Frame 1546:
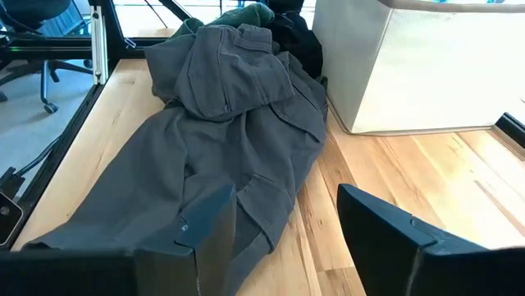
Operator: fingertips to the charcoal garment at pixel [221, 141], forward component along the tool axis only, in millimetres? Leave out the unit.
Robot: 262
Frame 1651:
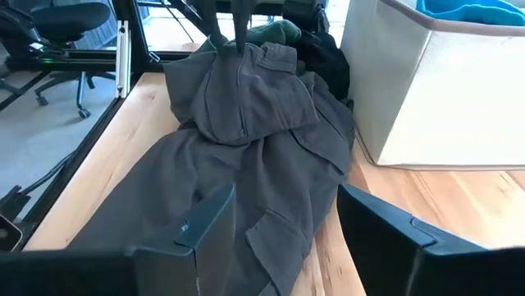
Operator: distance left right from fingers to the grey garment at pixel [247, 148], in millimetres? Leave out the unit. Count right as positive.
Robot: -37
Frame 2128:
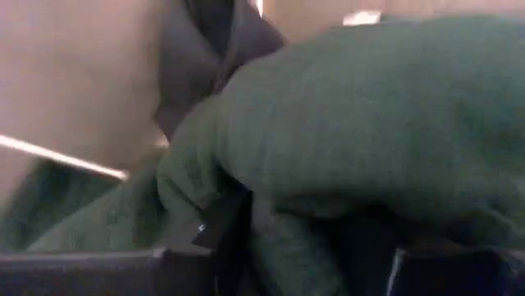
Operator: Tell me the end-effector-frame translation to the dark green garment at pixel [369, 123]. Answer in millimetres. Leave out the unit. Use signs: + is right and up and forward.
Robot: (15, 39, -32)
